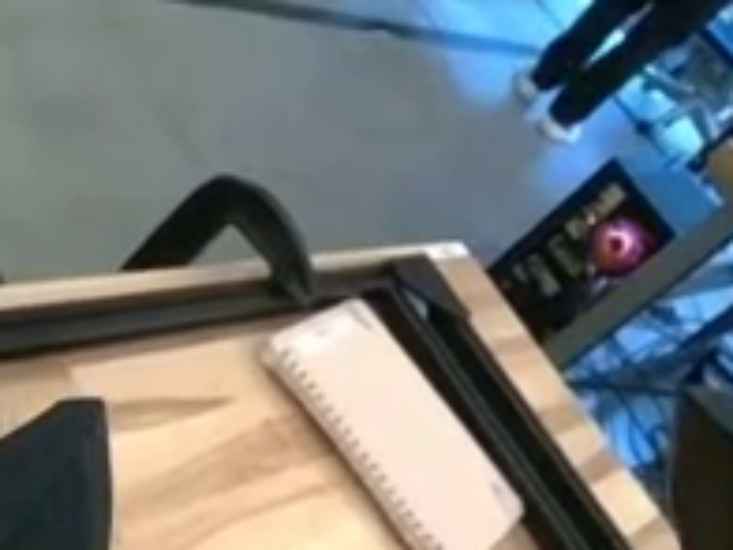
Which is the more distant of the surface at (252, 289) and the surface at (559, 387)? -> The surface at (559, 387) is the more distant one.
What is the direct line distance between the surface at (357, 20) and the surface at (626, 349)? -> approx 4.9ft
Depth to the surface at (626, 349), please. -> It's roughly 10.1ft from the lens.
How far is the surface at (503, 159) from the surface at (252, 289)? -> 11.0ft
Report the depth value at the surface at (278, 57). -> Its depth is about 11.0ft.
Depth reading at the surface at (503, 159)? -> I'd say 13.3ft.
